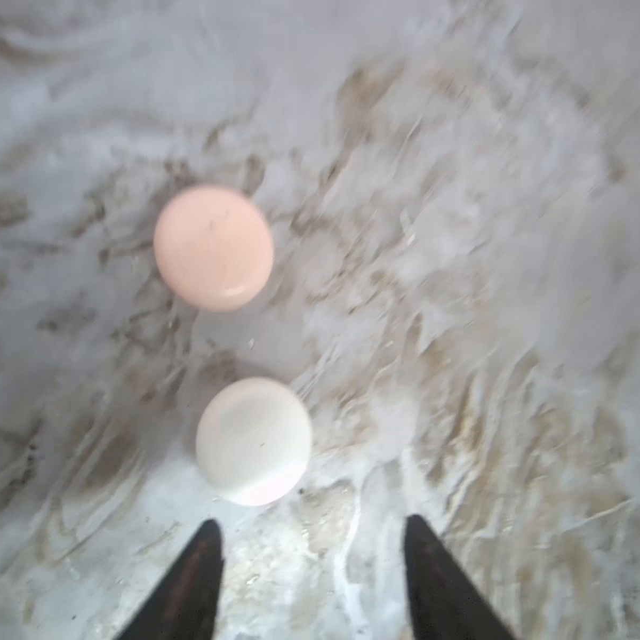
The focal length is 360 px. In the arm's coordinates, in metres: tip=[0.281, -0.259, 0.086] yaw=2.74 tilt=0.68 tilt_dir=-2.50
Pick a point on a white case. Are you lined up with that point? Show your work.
White case: at (255, 441)
Spot straight below the gripper: (250, 483)
Offset right in the picture ≈ 0.002 m
Offset up in the picture ≈ 0.016 m
Picture right, in the arm's axes = (cos(yaw), sin(yaw)) = (cos(2.74), sin(2.74)) = (-0.920, 0.391)
Picture up, in the arm's axes = (-sin(yaw), cos(yaw)) = (-0.391, -0.920)
Move = offset right * picture right + offset up * picture up = 0.002 * (-0.920, 0.391) + 0.016 * (-0.391, -0.920) = (-0.008, -0.014) m
Target = tip + move = (0.281, -0.259) + (-0.008, -0.014) = (0.273, -0.273) m
Distance to move = sqrt((-0.008)^2 + (-0.014)^2) = 0.016 m
Lined up (within 0.02 m)? 0.016 < 0.02, so yes
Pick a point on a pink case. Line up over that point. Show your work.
Pink case: at (213, 249)
Spot straight below the gripper: (250, 483)
Offset right in the picture ≈ -0.019 m
Offset up in the picture ≈ 0.091 m
Picture right, in the arm's axes = (cos(yaw), sin(yaw)) = (cos(2.74), sin(2.74)) = (-0.920, 0.391)
Picture up, in the arm's axes = (-sin(yaw), cos(yaw)) = (-0.391, -0.920)
Move = offset right * picture right + offset up * picture up = -0.019 * (-0.920, 0.391) + 0.091 * (-0.391, -0.920) = (-0.018, -0.091) m
Target = tip + move = (0.281, -0.259) + (-0.018, -0.091) = (0.263, -0.350) m
Distance to move = sqrt((-0.018)^2 + (-0.091)^2) = 0.093 m
Lined up before the move (within 0.02 m)? 0.093 >= 0.02, so no
